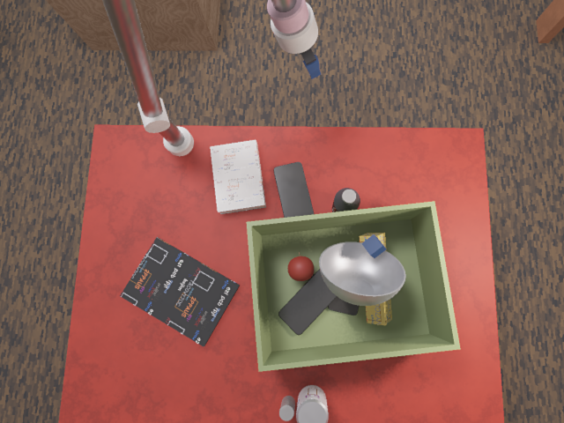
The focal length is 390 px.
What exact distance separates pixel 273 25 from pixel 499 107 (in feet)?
4.353

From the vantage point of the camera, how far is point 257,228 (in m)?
0.872

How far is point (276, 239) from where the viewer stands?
0.986 meters

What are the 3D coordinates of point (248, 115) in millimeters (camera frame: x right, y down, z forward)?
(-143, -418, 1721)

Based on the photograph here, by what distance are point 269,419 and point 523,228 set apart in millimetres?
1266

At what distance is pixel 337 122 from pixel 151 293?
1.080 metres

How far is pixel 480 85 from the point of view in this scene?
1671 millimetres

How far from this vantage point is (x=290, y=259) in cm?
97.4

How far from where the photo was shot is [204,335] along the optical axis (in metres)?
0.949

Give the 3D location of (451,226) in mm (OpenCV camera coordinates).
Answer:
(428, 37, 962)

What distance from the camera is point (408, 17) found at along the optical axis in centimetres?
175.5

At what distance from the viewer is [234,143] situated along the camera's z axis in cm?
101.0

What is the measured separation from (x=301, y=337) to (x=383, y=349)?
0.218m

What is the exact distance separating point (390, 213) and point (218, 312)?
472 millimetres

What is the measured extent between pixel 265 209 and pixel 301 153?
0.175 metres

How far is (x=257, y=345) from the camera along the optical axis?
2.566 ft

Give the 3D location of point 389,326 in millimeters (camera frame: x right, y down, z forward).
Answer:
(258, 277, 927)

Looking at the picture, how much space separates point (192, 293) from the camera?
38.16 inches
